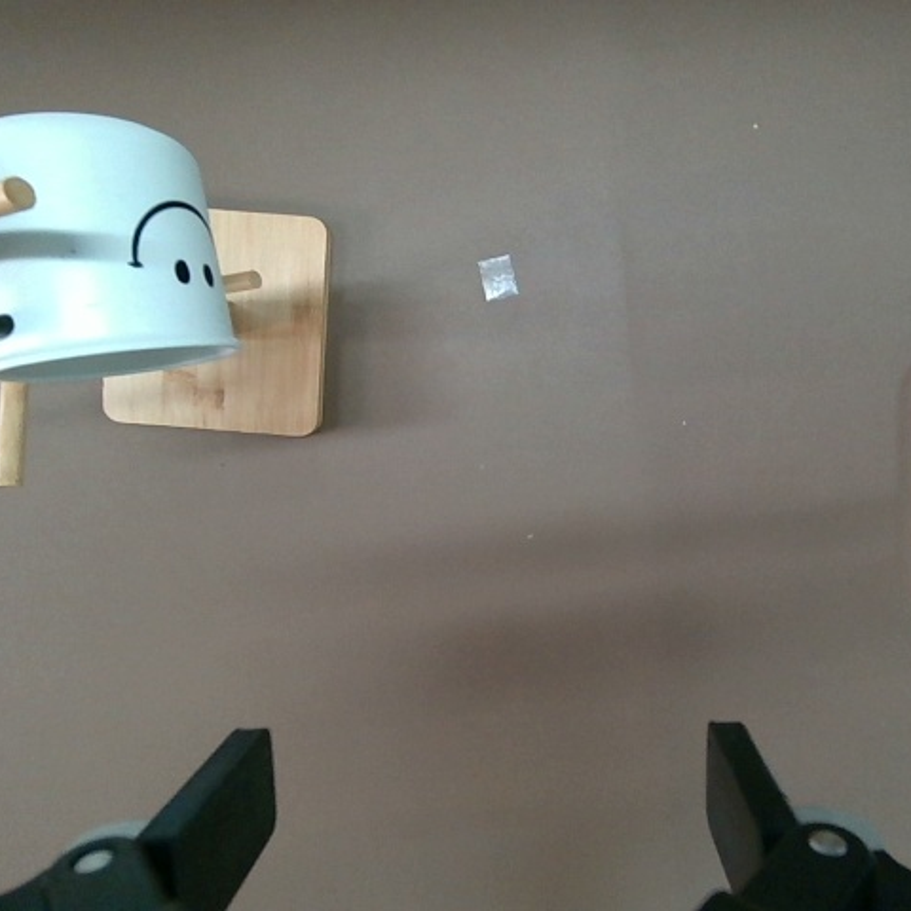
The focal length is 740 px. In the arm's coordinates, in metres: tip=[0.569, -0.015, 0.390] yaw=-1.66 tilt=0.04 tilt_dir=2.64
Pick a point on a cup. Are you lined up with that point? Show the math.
Cup: pixel (93, 283)
Where the gripper would land: (535, 482)
Error right in the image ≈ -0.151 m
Error up in the image ≈ 0.117 m
Image right, in the arm's axes = (cos(yaw), sin(yaw)) = (cos(-1.66), sin(-1.66)) = (-0.089, -0.996)
Image up, in the arm's axes = (-sin(yaw), cos(yaw)) = (0.996, -0.089)
Move = error right × image right + error up × image up = -0.151 × (-0.089, -0.996) + 0.117 × (0.996, -0.089) = (0.130, 0.140) m
New position = tip + move = (0.569, -0.015) + (0.130, 0.140) = (0.699, 0.125) m
Length of the move = √(0.130² + 0.140²) = 0.191 m
Lined up (within 0.02 m)? 0.191 ≥ 0.02, so no
